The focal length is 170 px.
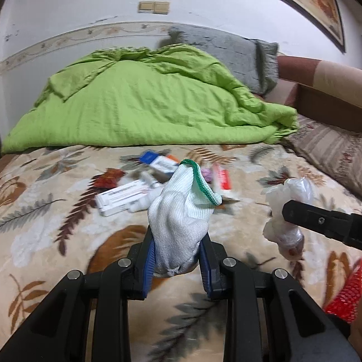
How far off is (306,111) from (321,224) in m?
1.011

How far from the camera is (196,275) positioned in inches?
7.45

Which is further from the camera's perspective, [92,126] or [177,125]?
[177,125]

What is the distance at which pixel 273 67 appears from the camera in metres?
0.715

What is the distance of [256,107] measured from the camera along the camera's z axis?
2.064 ft

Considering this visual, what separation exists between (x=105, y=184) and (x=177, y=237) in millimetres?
269

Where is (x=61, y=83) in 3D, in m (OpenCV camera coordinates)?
(-0.475, -0.396, 0.476)

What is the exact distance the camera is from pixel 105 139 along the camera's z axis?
19.54 inches

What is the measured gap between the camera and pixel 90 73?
1.614ft

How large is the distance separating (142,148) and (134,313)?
0.450 m

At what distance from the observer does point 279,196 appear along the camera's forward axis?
0.443 ft

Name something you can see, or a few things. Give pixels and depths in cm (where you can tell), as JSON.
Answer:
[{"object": "striped pillow", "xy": [345, 158]}, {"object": "crumpled clear plastic bag", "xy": [283, 233]}, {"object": "bed", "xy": [39, 237], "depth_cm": 19.6}, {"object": "bunched green quilt", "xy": [136, 106], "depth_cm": 55.5}, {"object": "white knit glove", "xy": [180, 212], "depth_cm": 10.6}, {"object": "grey pillow", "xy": [234, 53], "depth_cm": 70.7}]

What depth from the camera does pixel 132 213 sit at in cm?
28.3

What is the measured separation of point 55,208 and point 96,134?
309mm

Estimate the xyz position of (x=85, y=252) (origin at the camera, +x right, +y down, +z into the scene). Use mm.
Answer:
(-134, 100, 199)

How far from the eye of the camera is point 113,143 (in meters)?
0.507

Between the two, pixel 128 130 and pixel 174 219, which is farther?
pixel 128 130

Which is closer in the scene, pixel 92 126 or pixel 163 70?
pixel 92 126
